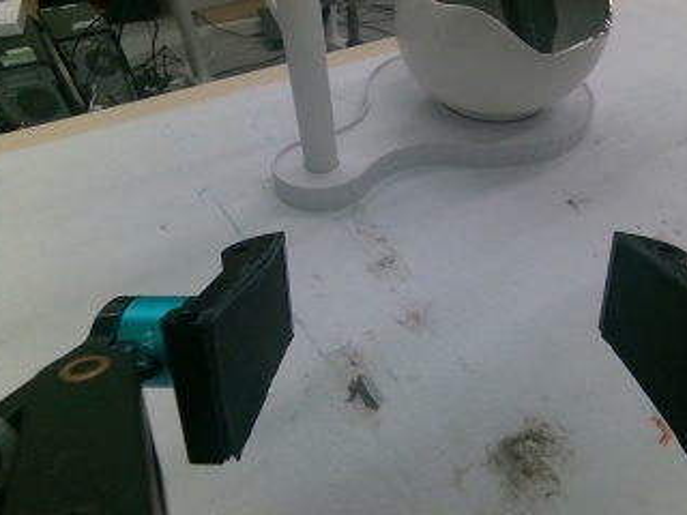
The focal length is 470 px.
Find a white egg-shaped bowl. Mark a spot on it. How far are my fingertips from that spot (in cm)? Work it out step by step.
Where the fingertips would meet: at (445, 288), depth ≈ 11.4 cm
White egg-shaped bowl: at (477, 67), depth ≈ 26.4 cm
Ahead = object depth − fingertip depth = 26.4 − 11.4 = 15.0 cm
Right of the fingertips ≈ 3.1 cm
Down from the fingertips ≈ -11.5 cm
Distance = √(ahead² + right² + down²) = √(15.0² + 3.1² + (-11.5)²) = 19.2 cm
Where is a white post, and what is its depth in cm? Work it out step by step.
Position in the image: (310, 86)
Edge pixels: (293, 87), (327, 83)
Apparent size = √((327 − 293)² + (87 − 83)²) = 34 px
True size ≈ 1.8 cm
Distance from the camera = focal length × true size / apparent size = 470 × 1.8 / 34 = 24.9 cm
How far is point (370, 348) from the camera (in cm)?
20.1
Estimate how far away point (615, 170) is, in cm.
29.8
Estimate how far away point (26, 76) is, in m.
1.089
